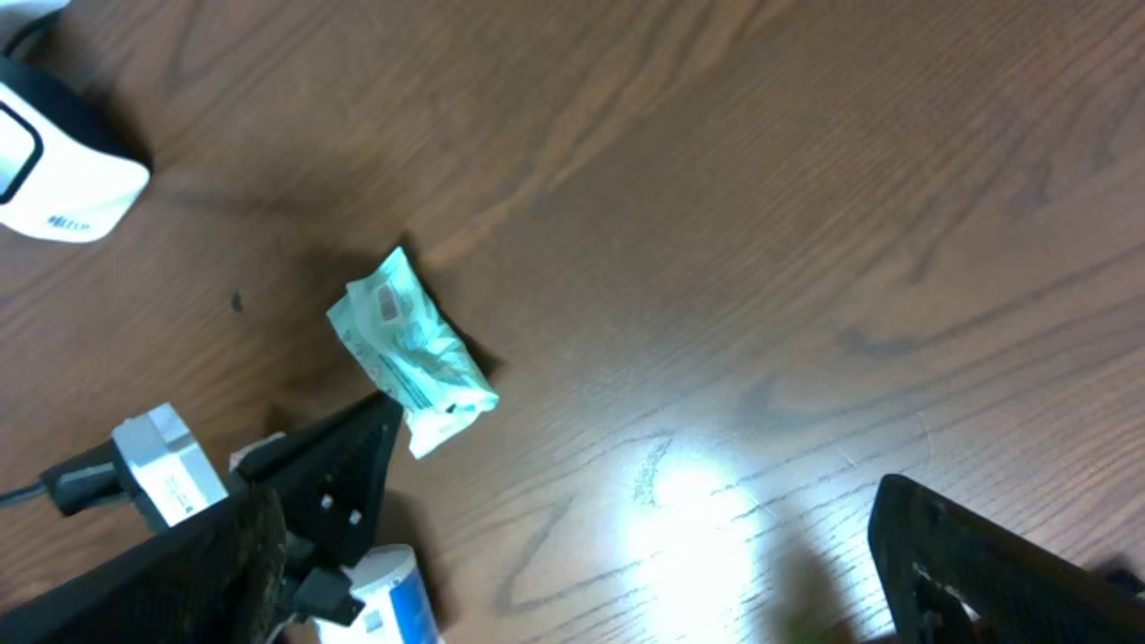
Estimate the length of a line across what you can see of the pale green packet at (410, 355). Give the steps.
Actual size ≈ 12.6 cm
Edges: (360, 279), (459, 430)
Size in pixels = √((459 - 360)² + (430 - 279)²) = 181 px
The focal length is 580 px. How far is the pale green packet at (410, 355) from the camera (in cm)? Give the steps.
Depth = focal length · actual size / size in pixels = 580 · 12.6 / 181 = 40.4 cm
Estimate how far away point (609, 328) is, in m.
0.386
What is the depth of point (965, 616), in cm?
8.0
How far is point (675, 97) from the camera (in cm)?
35.8
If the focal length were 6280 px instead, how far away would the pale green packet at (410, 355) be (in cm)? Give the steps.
Depth = focal length · actual size / size in pixels = 6280 · 12.6 / 181 = 437.2 cm
